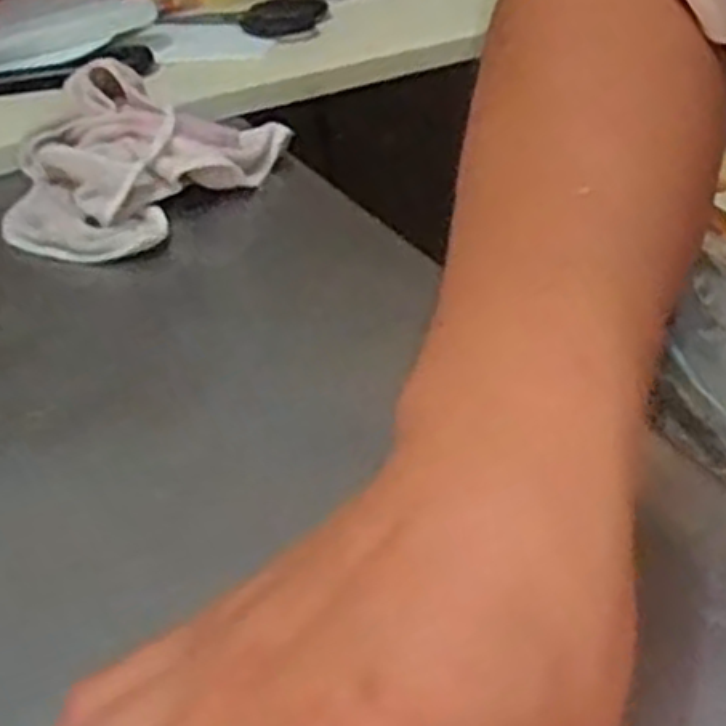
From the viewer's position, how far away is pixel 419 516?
0.197m

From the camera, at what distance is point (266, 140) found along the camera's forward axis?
1.934ft

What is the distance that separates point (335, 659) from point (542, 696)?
0.036 metres

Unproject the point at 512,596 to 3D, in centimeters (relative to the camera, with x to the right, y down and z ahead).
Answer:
(2.7, 4.1, 18.2)

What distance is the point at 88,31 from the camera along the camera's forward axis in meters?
0.683

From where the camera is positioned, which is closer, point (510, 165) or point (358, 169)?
point (510, 165)

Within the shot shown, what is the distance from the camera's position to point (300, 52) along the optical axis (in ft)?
2.286

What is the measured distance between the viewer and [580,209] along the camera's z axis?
244mm

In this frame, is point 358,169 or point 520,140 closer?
point 520,140

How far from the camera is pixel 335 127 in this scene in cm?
70.2

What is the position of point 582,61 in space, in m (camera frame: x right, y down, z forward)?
(0.060, -0.082, 0.277)

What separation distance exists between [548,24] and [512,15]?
0.70 inches

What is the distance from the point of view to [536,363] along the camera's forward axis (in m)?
0.214

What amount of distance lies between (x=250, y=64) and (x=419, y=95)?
0.387ft

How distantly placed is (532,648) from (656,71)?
0.533ft

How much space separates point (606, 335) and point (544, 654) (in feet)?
0.234

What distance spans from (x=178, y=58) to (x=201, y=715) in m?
0.572

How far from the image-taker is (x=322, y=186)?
1.933 feet

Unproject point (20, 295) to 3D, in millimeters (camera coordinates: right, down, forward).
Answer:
(-156, -32, 503)

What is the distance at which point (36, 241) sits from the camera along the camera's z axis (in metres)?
0.530
